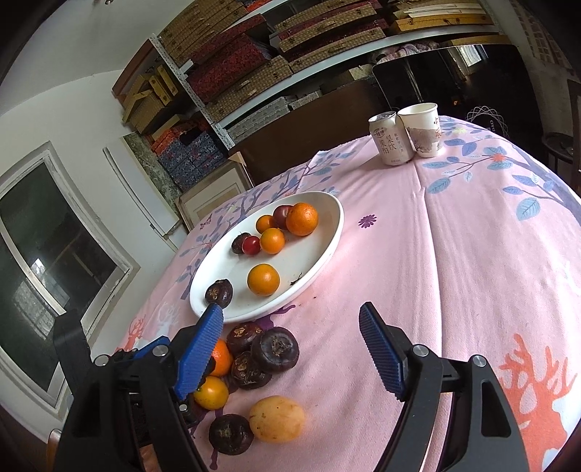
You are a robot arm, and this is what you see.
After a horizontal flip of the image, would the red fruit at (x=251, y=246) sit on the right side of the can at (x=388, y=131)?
yes
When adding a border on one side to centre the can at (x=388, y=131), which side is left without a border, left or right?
left
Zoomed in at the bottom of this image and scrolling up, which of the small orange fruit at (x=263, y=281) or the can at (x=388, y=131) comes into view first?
the small orange fruit
